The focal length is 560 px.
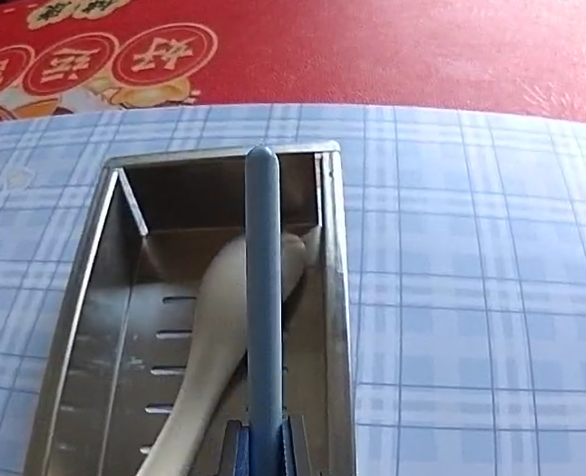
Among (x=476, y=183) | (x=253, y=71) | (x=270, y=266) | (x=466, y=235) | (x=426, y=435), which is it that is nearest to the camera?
(x=270, y=266)

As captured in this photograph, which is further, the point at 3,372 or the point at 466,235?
the point at 466,235

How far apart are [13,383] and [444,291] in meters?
0.180

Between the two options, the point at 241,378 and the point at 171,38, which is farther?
the point at 171,38

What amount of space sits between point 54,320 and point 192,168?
3.44 inches

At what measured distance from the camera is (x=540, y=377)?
0.191m

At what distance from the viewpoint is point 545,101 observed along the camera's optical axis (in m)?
0.300

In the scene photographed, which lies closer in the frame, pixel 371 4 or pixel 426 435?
pixel 426 435

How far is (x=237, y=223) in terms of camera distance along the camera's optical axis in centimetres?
24.3

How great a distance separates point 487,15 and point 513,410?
0.297m

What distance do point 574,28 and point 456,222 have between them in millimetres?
238

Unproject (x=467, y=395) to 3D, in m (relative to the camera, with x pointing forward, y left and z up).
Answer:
(0.189, -0.063, -0.055)

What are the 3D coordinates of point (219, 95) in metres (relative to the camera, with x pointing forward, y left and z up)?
(0.317, 0.041, 0.083)

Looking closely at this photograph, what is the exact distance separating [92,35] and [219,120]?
0.558 ft

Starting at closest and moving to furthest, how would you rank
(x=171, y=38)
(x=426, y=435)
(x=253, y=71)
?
(x=426, y=435)
(x=253, y=71)
(x=171, y=38)

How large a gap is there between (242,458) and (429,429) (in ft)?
0.334

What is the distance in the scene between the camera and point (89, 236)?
197 millimetres

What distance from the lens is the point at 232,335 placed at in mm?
198

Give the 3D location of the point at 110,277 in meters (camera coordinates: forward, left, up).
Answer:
(0.205, 0.069, -0.014)

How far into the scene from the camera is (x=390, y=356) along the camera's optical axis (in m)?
0.202

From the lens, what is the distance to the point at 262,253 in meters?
0.125

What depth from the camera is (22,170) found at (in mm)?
291

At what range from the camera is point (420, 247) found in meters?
0.234
